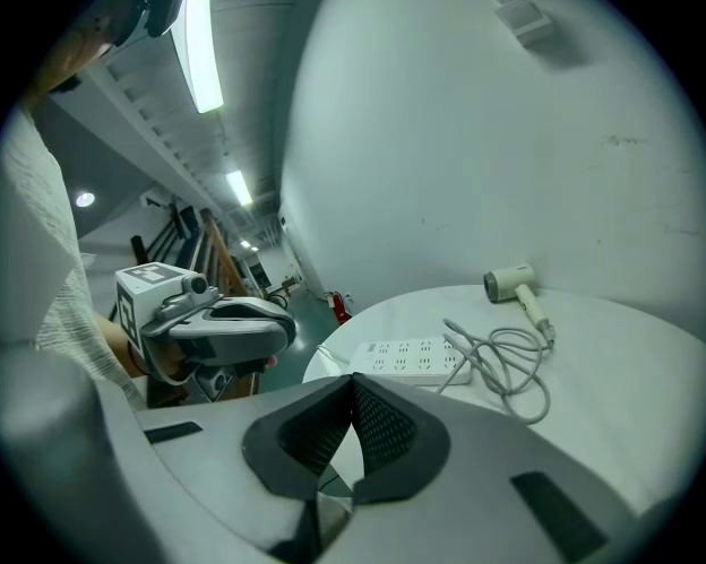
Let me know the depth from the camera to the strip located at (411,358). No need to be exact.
around 1 foot
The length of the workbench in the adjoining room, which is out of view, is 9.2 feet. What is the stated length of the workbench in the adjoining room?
The workbench is stated to be 9.2 feet long.
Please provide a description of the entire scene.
A white round table stands against a pale wall, holding a hair dryer with a coiled cord and a white power strip with several outlets. On the left, a person holds a grey and white handheld device bearing black-and-white printed markers. Behind them, a long interior space with ceiling lights recedes into the distance, and a gripper's dark-padded jaws occupy the foreground.
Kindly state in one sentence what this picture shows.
The picture shows a wide-angle view over a gripper's jaws toward a white table with a hair dryer and a power strip, with a person holding a handheld device on the left.
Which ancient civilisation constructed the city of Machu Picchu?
The Inca civilisation
